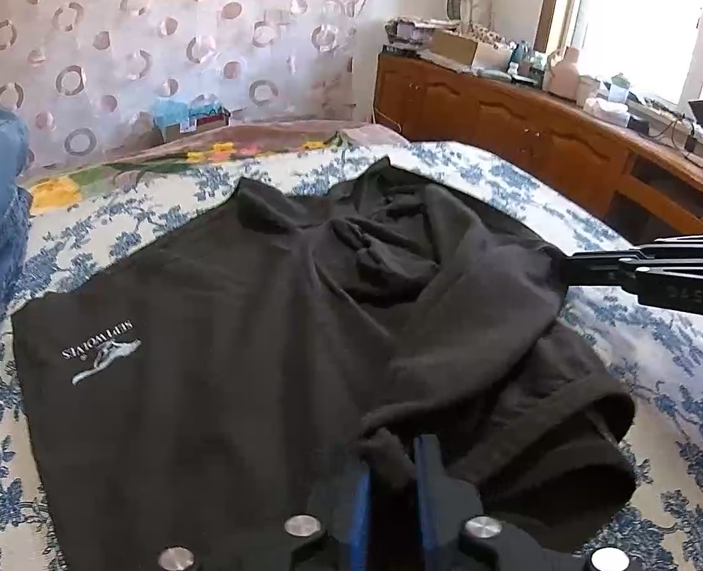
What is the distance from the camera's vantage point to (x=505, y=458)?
12.3 cm

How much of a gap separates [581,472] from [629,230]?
1357 mm

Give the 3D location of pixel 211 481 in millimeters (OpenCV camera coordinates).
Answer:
(-52, 68, 130)

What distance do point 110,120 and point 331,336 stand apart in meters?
1.998

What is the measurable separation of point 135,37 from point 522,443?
208.9cm

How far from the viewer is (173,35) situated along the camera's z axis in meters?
1.546

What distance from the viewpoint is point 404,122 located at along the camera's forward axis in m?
2.025

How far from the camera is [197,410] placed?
155mm

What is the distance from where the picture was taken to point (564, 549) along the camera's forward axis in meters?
0.114

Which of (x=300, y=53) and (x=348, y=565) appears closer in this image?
(x=348, y=565)

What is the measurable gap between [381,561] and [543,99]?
159.3cm

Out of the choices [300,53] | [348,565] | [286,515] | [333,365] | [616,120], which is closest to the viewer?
[348,565]

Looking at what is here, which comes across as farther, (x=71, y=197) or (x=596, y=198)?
(x=596, y=198)

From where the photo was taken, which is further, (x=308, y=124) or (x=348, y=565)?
(x=308, y=124)

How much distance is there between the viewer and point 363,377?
0.170m

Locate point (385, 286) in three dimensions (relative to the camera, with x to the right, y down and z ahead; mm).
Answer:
(18, 0, 218)

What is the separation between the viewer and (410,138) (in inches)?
78.98

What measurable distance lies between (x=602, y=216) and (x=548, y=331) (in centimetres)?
129.5

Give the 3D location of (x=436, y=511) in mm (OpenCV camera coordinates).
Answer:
(18, 48, 77)

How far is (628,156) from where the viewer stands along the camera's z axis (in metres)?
1.069

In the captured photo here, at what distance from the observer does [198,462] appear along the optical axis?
136 millimetres

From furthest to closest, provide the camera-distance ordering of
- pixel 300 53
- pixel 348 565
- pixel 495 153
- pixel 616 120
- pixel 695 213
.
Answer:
pixel 300 53, pixel 495 153, pixel 616 120, pixel 695 213, pixel 348 565

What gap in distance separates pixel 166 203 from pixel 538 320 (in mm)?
288
